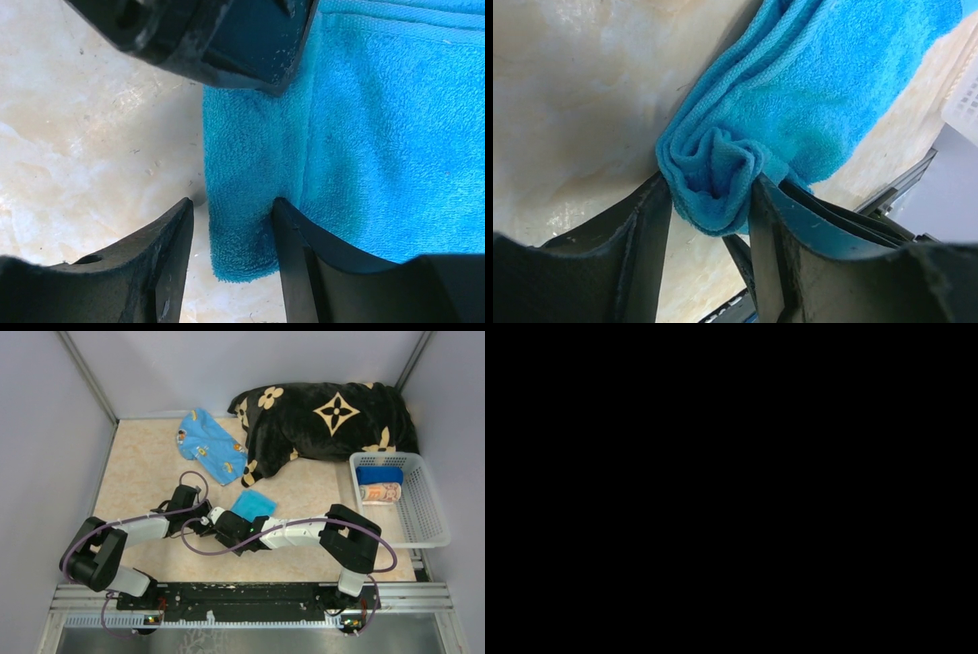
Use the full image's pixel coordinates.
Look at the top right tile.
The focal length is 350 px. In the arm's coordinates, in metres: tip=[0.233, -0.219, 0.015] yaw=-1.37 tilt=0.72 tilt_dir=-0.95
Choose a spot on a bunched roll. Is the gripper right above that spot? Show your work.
Bunched roll: pixel (712, 179)
Going straight down, the gripper lands at: (705, 176)
Gap right in the picture ≈ -0.001 m
Gap up in the picture ≈ 0.003 m
Picture right, in the arm's axes = (cos(yaw), sin(yaw)) = (cos(-1.37), sin(-1.37)) = (0.199, -0.980)
Picture up, in the arm's axes = (-sin(yaw), cos(yaw)) = (0.980, 0.199)
Move = gap right × picture right + gap up × picture up = -0.001 × (0.199, -0.980) + 0.003 × (0.980, 0.199) = (0.003, 0.002) m
Target = tip + move = (0.233, -0.219) + (0.003, 0.002) = (0.236, -0.217) m
Distance to move = √(0.003² + 0.002²) = 0.004 m
Lined up (within 0.02 m)? 0.004 < 0.02, so yes
